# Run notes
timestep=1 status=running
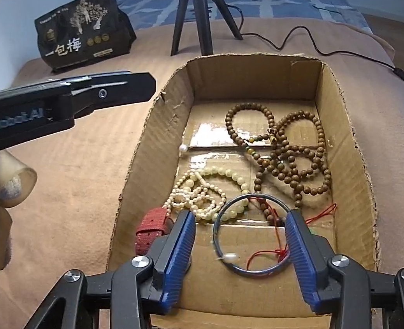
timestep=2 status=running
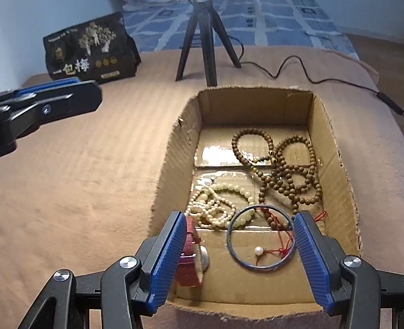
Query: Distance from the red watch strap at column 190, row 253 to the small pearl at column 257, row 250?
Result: 0.077 meters
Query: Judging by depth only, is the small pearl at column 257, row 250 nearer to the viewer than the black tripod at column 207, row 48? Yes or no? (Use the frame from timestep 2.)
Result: yes
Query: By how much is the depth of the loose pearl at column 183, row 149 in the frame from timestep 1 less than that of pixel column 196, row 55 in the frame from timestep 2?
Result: 0.254 meters
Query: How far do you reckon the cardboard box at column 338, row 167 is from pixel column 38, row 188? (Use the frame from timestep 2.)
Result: 0.439 meters
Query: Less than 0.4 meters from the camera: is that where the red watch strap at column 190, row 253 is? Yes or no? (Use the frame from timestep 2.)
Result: yes
